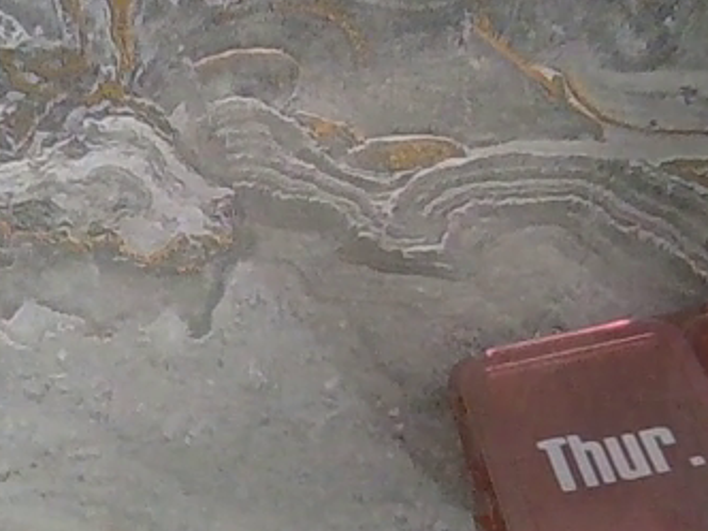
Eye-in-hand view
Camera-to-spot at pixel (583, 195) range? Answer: roughly 13.5 centimetres
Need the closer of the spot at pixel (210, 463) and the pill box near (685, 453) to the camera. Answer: the pill box near (685, 453)
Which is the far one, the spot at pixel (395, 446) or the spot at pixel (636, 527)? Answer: the spot at pixel (395, 446)
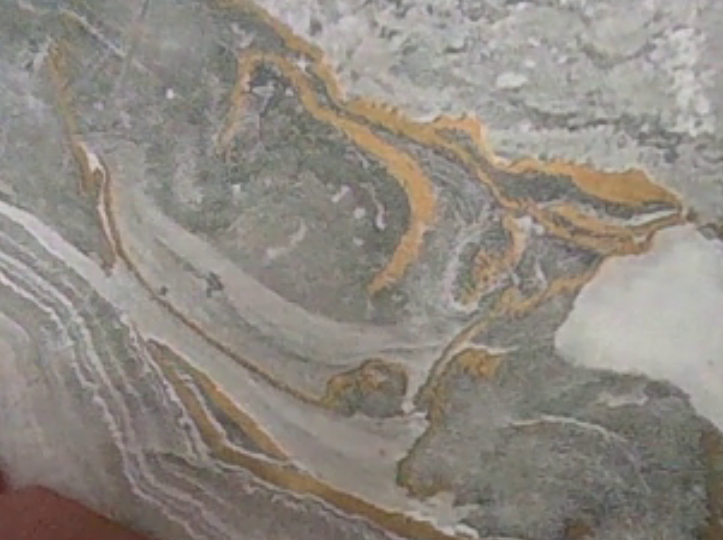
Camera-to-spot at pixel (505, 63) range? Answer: roughly 9.8 centimetres
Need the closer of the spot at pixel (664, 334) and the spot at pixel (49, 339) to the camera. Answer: the spot at pixel (664, 334)
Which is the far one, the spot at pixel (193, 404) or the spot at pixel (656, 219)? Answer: the spot at pixel (193, 404)
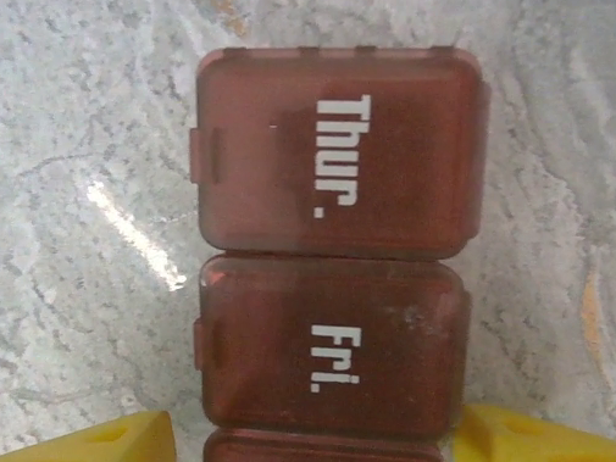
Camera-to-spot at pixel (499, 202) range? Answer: roughly 8.6 centimetres
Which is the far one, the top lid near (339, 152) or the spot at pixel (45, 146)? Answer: the spot at pixel (45, 146)
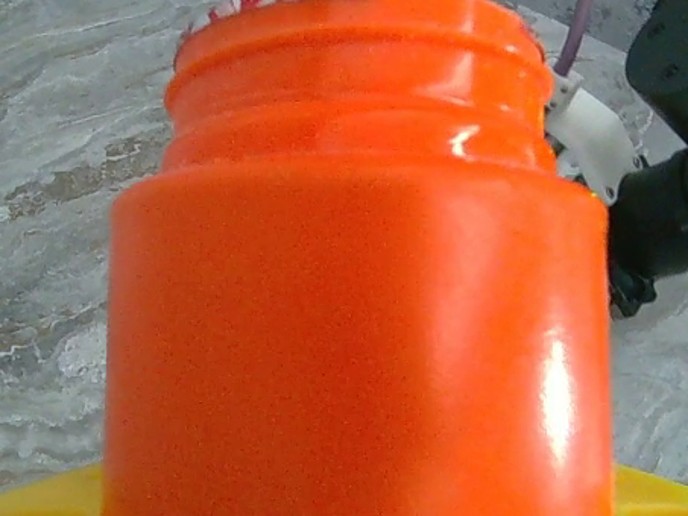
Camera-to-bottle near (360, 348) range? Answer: roughly 4.9 centimetres
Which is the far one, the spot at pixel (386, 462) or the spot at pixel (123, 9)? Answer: the spot at pixel (123, 9)
